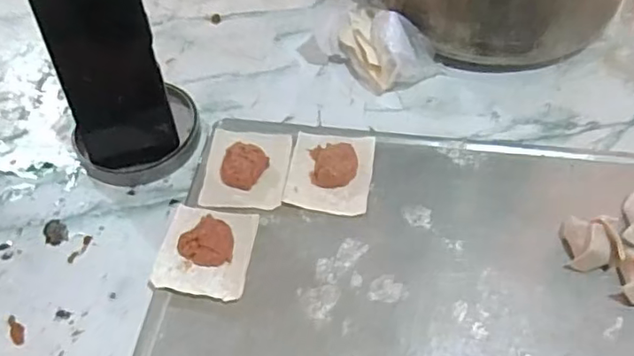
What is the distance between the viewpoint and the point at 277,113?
1.897ft

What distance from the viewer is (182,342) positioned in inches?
16.97

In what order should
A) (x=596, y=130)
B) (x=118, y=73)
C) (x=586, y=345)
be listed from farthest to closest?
1. (x=596, y=130)
2. (x=118, y=73)
3. (x=586, y=345)

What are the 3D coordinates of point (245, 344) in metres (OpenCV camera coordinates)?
(-0.052, 0.123, 0.433)

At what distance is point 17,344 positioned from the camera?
1.453 ft

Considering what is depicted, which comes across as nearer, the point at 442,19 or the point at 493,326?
the point at 493,326

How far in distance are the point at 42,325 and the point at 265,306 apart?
17.0 cm

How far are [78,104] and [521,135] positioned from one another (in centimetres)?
39.2

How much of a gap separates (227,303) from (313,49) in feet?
0.97

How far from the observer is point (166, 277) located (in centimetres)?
46.0

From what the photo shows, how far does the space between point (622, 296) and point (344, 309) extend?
0.21 metres

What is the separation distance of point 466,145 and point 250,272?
22.8 centimetres

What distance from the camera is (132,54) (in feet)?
1.60

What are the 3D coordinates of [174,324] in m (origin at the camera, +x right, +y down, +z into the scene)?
(-0.106, 0.109, 0.439)

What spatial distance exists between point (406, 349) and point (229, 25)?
40.8cm

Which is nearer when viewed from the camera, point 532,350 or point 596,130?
point 532,350

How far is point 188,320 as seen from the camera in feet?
1.45

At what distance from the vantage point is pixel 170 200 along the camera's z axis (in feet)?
1.68

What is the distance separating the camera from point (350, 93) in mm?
590

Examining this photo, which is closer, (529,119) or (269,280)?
(269,280)

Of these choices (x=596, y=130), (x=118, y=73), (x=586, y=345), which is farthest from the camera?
(x=596, y=130)

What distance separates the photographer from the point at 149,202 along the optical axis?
51.3 cm

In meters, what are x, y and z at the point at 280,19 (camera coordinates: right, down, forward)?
(-0.041, -0.176, 0.653)
